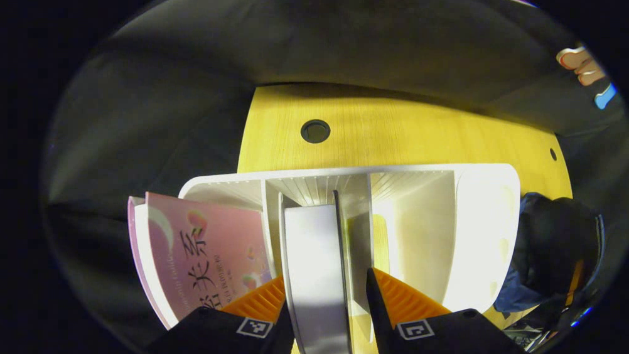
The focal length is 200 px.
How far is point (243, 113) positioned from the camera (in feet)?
1.31

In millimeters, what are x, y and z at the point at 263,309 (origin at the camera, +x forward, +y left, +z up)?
(83, 30, -78)

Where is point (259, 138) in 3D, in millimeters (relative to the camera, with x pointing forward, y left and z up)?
(349, 100, 79)

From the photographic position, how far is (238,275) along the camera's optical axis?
14.5cm

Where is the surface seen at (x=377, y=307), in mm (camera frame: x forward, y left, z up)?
(83, -32, -80)

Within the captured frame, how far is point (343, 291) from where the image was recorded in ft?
0.34

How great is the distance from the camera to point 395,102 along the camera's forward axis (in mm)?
361

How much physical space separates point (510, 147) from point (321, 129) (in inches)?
19.28

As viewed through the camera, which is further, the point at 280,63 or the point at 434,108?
the point at 434,108

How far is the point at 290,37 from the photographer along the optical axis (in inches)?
7.28

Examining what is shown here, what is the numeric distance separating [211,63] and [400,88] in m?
0.31

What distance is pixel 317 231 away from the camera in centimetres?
12.0

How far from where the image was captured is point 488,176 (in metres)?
0.15

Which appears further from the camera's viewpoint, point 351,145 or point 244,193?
point 351,145

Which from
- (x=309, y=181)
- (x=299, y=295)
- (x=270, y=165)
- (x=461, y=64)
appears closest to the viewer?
(x=299, y=295)

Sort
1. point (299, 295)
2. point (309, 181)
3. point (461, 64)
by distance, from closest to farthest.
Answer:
point (299, 295) < point (309, 181) < point (461, 64)

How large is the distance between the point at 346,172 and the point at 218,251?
117 millimetres

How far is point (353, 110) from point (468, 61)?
9.14 inches

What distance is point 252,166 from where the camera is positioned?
1.097ft

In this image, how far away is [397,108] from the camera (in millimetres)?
357

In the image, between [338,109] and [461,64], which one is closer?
[461,64]

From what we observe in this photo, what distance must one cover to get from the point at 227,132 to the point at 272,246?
357 millimetres

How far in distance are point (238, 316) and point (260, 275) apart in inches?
4.87
